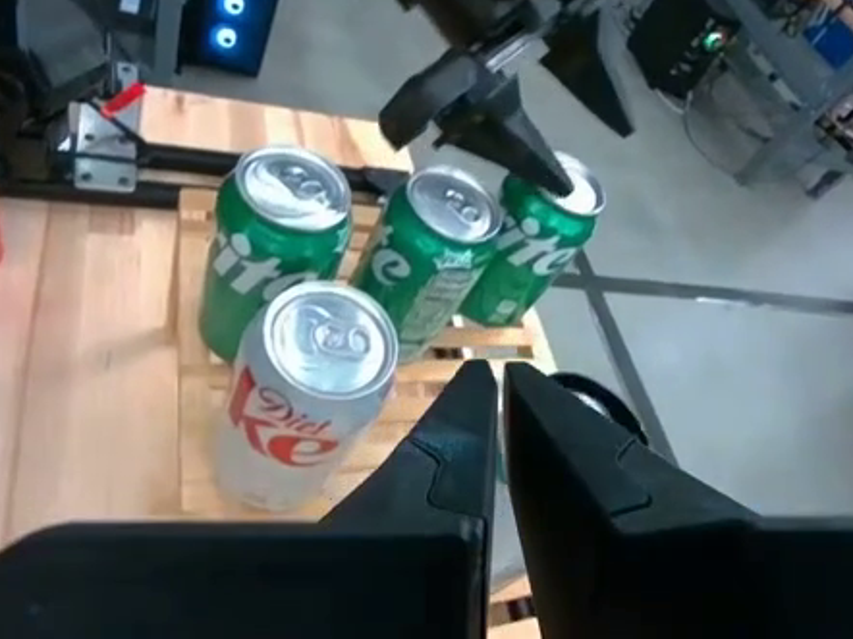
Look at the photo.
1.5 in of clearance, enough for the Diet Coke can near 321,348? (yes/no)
No
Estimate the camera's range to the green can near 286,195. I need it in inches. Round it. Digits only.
11
